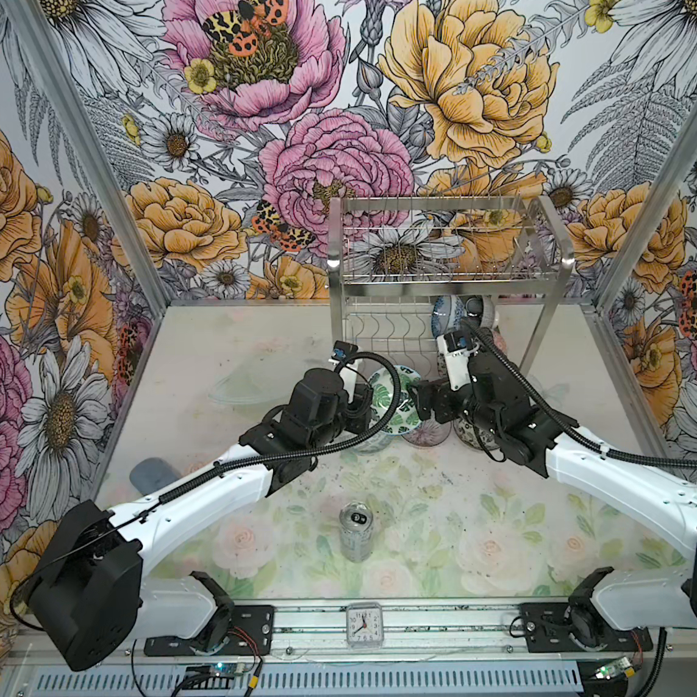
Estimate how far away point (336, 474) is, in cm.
92.7
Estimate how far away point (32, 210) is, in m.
0.782
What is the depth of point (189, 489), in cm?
49.9
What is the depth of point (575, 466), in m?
0.553
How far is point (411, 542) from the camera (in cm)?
84.8
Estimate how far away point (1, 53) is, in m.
0.713
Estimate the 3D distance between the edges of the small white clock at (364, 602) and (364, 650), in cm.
6.6
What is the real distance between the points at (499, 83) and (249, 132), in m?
0.489
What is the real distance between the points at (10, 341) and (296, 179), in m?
0.604
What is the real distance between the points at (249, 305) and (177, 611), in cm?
81.2
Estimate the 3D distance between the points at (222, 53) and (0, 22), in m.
0.326
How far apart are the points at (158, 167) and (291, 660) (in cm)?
95.3
